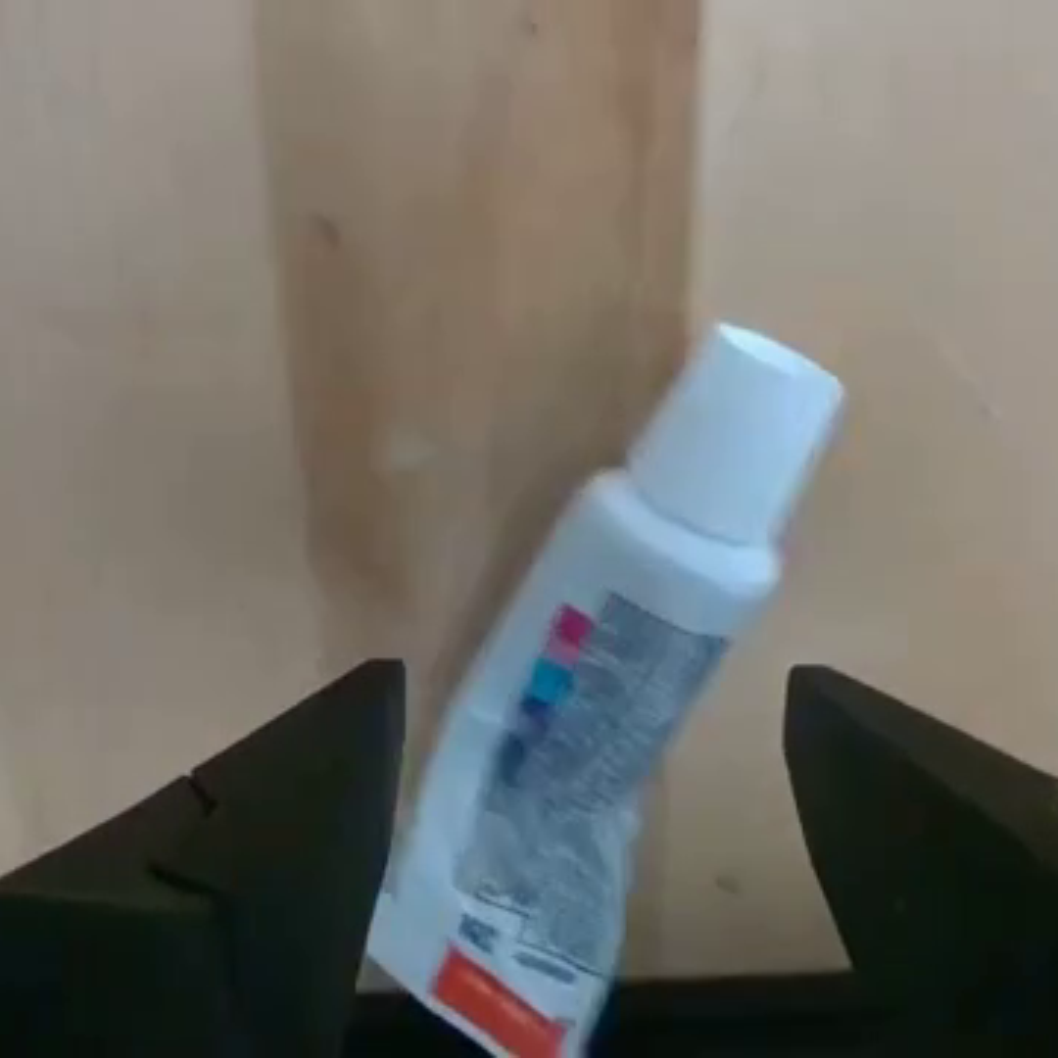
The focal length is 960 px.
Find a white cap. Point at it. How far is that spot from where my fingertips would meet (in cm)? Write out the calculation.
Where the fingertips would meet: at (615, 701), depth ≈ 10.9 cm
White cap: at (724, 454), depth ≈ 9.3 cm
Ahead = object depth - fingertip depth = 9.3 - 10.9 = -1.6 cm
Right of the fingertips ≈ 0.9 cm
Down from the fingertips ≈ -2.7 cm
Distance = √(ahead² + right² + down²) = √((-1.6)² + 0.9² + (-2.7)²) = 3.3 cm
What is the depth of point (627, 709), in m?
0.101
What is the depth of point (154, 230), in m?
0.103
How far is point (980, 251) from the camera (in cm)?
10.7
